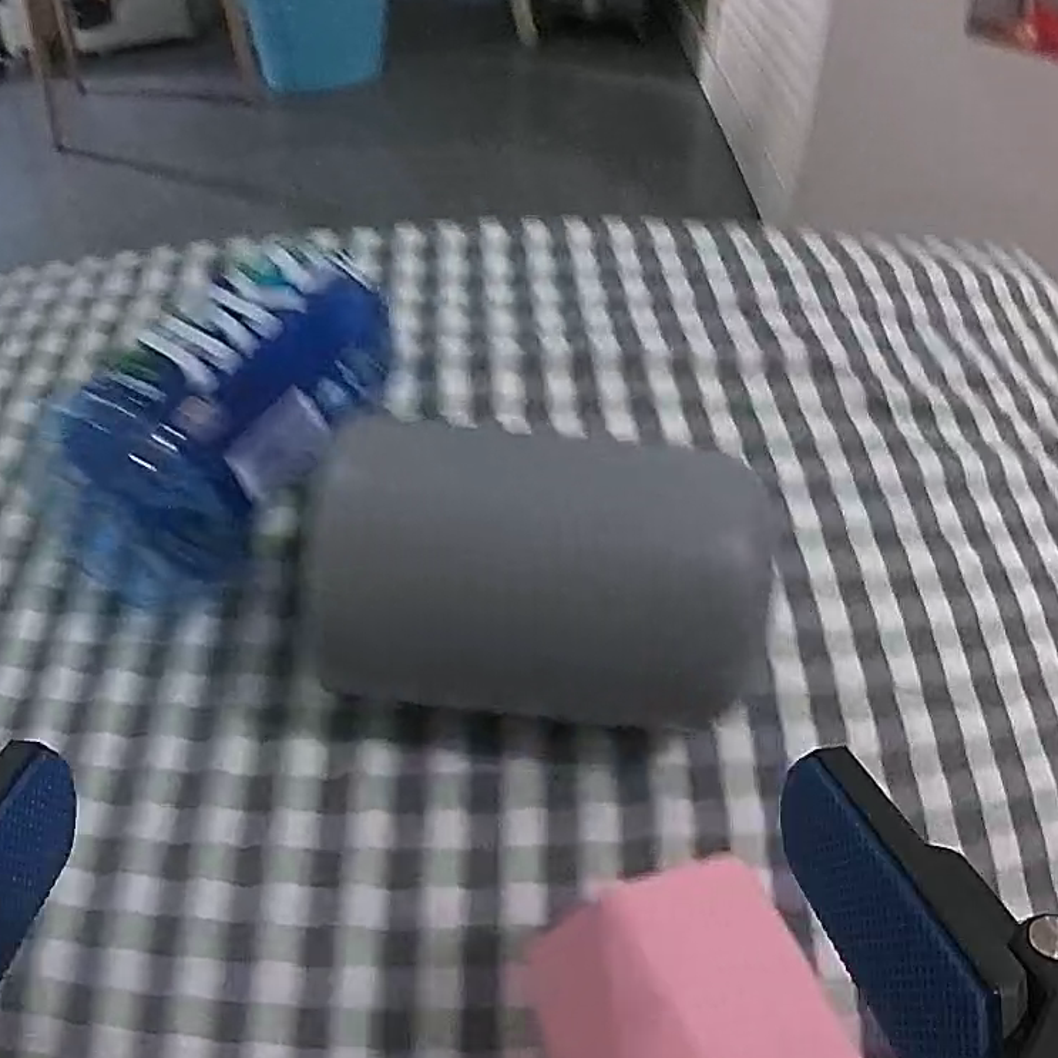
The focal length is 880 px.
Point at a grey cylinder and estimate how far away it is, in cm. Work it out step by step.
Location: (587, 581)
Edge pixels: (306, 553), (767, 597)
Size in the image = sqrt((767 - 306)**2 + (597 - 553)**2) = 463 px
Physical size ~ 10.3 cm
Depth = focal length * physical size / size in the image = 880 * 10.3 / 463 = 19.6 cm
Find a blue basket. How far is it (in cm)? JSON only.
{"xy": [311, 2], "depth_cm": 164.3}
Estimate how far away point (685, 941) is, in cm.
13.7
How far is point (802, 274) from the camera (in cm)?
35.2
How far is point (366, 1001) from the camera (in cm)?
17.8
